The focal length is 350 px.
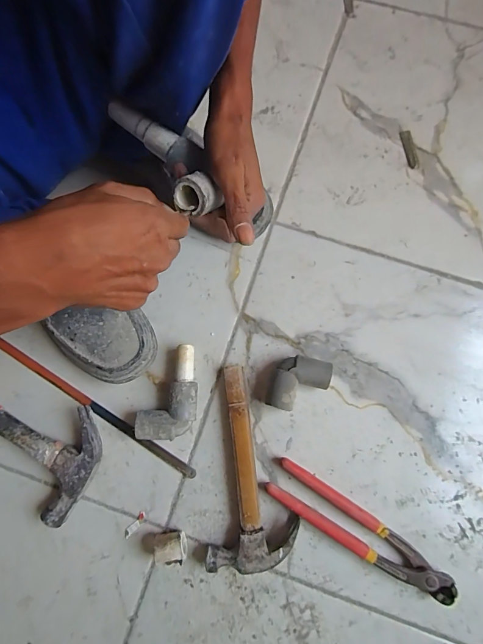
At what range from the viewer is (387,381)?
1.408 feet

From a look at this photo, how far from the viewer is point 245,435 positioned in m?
0.41

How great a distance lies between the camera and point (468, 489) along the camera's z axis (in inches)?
15.86

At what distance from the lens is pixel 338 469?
41.2 cm

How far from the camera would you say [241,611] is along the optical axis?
0.38 m

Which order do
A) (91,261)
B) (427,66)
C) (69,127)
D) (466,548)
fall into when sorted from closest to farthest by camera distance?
(91,261)
(69,127)
(466,548)
(427,66)

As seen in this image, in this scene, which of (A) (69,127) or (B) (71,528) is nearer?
(A) (69,127)

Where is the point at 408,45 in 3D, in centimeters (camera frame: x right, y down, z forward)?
(25.0, -41.3, 51.7)

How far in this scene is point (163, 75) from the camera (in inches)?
9.60

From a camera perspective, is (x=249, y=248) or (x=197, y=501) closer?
(x=197, y=501)

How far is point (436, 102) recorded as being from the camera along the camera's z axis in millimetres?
498

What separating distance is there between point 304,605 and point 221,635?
0.10 metres

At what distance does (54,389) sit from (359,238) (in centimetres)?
44.2

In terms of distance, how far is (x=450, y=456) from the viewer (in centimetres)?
41.0

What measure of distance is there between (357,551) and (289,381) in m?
0.20

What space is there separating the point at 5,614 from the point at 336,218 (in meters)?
0.62

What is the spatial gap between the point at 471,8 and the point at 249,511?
786 millimetres

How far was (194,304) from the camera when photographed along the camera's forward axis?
0.45m

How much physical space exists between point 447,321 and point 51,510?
0.52m

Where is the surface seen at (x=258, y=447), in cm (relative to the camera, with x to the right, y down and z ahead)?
(2.1, 15.2, 41.7)

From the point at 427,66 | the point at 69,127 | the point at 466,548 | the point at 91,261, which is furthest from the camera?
the point at 427,66

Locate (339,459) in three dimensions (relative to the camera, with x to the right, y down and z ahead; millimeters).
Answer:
(117, 164, 414)

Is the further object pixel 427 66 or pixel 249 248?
pixel 427 66
